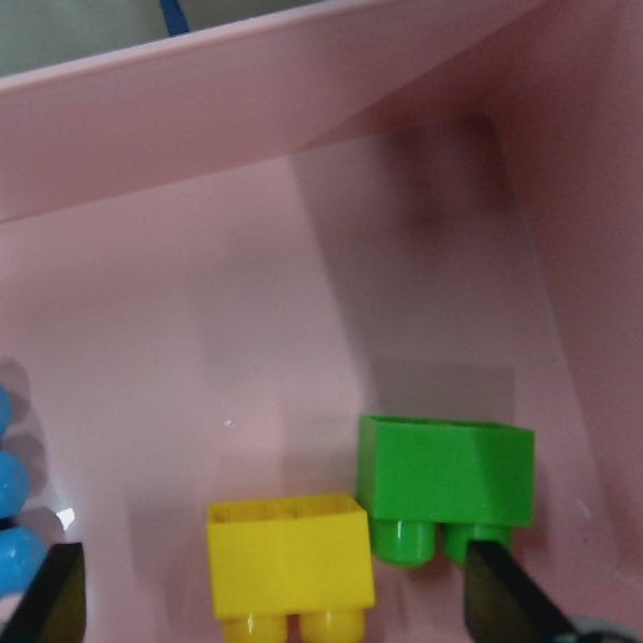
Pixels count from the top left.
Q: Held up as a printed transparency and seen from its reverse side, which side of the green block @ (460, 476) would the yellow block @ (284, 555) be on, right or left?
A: Right
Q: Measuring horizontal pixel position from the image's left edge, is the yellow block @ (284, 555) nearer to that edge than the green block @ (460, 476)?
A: Yes
